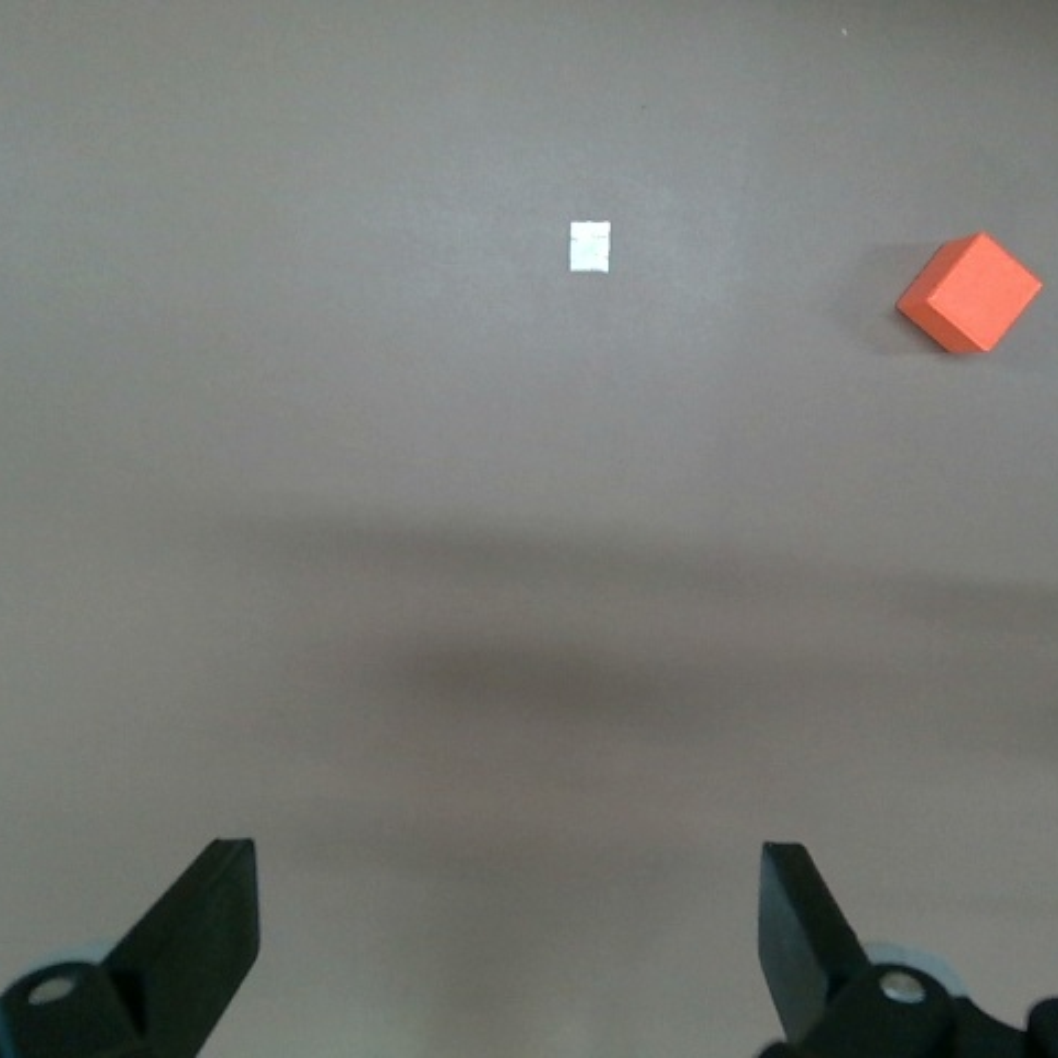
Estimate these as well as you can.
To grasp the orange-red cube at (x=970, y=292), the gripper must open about 2.4 inches.
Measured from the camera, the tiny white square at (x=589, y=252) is 20.7 inches away.
